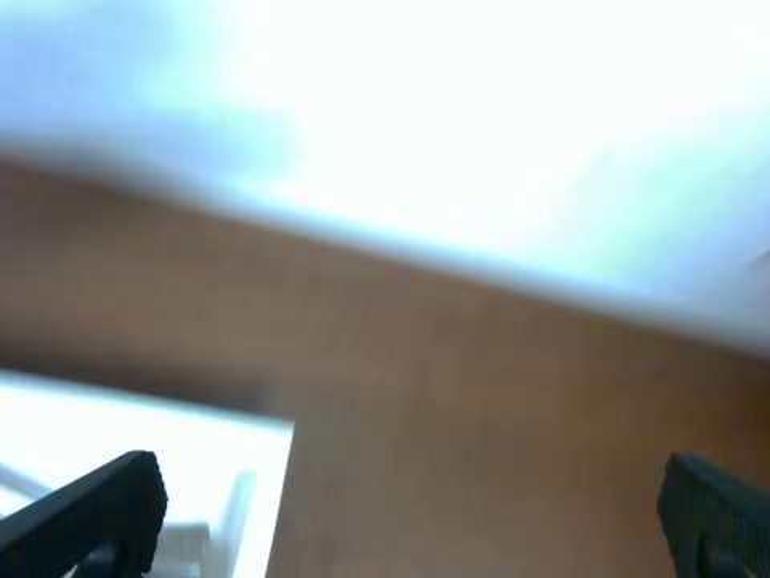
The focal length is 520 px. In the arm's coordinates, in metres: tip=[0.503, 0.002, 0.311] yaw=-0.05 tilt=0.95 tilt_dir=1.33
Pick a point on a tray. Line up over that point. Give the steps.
Tray: at (92, 434)
Where the gripper would land: (288, 543)
Gap right in the picture ≈ -0.133 m
Gap up in the picture ≈ 0.057 m
Picture right, in the arm's axes = (cos(yaw), sin(yaw)) = (cos(-0.05), sin(-0.05)) = (0.999, -0.050)
Picture up, in the arm's axes = (-sin(yaw), cos(yaw)) = (0.050, 0.999)
Move = gap right × picture right + gap up × picture up = -0.133 × (0.999, -0.050) + 0.057 × (0.050, 0.999) = (-0.130, 0.064) m
Goal = tip + move = (0.503, 0.002) + (-0.130, 0.064) = (0.373, 0.066) m
Length of the move = √((-0.130)² + 0.064²) = 0.145 m
Lined up already (within 0.02 m)? 0.145 ≥ 0.02, so no
